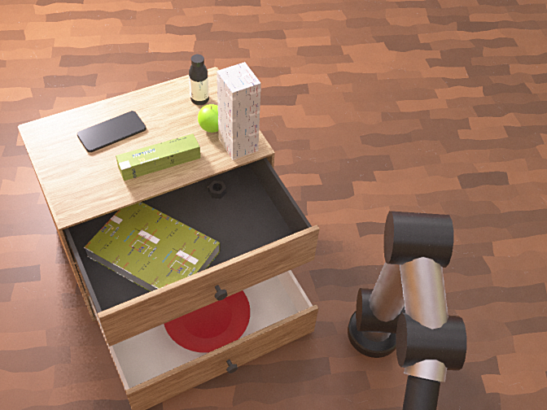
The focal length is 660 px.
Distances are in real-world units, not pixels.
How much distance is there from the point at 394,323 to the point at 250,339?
0.343 m

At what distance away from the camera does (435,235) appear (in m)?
1.225

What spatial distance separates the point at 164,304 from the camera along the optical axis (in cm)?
132.9

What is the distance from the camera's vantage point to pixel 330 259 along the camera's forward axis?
6.017ft

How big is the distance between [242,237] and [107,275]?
1.027 feet

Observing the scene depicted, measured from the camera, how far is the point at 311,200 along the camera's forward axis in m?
1.957

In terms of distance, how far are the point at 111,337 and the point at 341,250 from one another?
2.462ft

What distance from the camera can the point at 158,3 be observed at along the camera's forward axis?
8.186 ft

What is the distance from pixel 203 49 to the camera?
7.706ft

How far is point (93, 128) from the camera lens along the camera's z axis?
1.524 m

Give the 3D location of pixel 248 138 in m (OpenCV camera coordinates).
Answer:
(-0.055, -0.148, 1.467)

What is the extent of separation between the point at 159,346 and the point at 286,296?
13.83 inches

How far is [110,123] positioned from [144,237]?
0.285 meters

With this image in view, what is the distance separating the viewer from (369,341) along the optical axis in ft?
5.409

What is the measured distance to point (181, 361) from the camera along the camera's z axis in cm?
162.2

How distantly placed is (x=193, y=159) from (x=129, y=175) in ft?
0.484

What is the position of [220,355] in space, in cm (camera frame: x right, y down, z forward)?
(-12.3, 34.9, 152.1)

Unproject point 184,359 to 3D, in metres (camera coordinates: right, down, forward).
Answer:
(-0.219, 0.382, 1.625)
